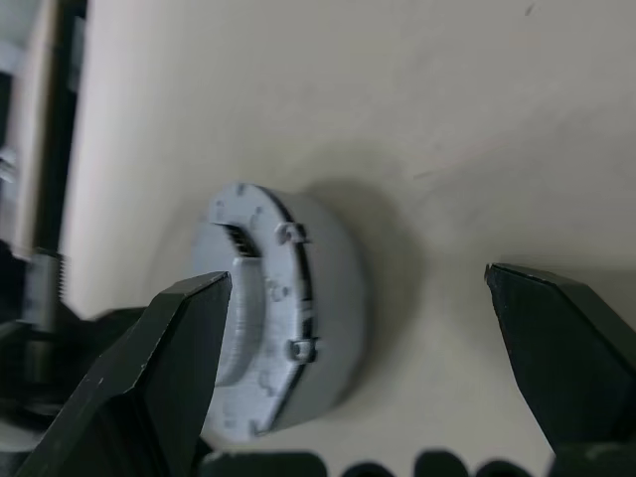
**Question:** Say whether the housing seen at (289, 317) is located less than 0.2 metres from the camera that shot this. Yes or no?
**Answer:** Yes

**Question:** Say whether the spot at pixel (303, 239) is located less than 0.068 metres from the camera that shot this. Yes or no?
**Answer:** No

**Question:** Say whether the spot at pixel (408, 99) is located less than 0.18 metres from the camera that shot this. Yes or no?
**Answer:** Yes

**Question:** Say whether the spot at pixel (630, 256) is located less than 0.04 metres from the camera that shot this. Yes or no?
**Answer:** No

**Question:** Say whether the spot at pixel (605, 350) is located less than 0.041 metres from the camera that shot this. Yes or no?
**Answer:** No

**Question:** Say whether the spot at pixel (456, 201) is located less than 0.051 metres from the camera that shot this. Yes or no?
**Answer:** No

